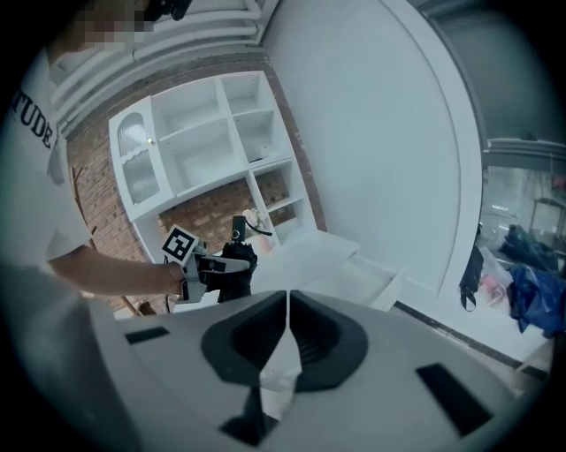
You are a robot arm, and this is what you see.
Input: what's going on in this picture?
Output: a fisheye view past a gripper's jaws shows a person in a white shirt holding a black device with a square marker on it, near a white shelving unit against a brick wall, with a blue bag or cloth off to the right.
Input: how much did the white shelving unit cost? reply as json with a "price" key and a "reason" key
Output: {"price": null, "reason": "can't tell the price from a photo"}
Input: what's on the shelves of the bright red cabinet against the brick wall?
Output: the cabinet against the brick wall is white, not red, and its shelves look mostly empty.
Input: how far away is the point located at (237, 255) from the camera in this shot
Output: 0.286 meters, roughly.
